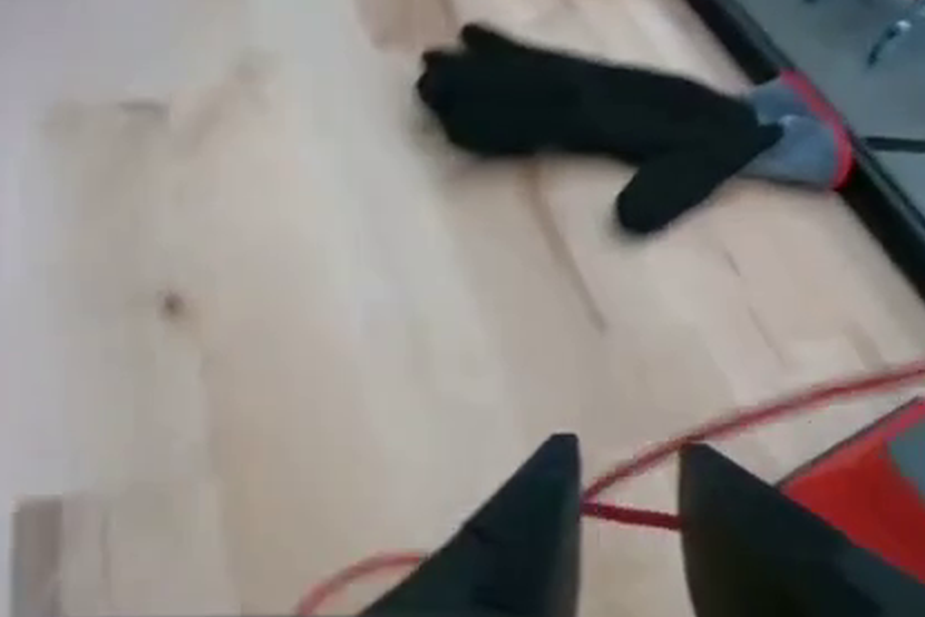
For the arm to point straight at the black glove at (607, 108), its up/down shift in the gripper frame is 42 mm up.
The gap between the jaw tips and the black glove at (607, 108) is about 262 mm.
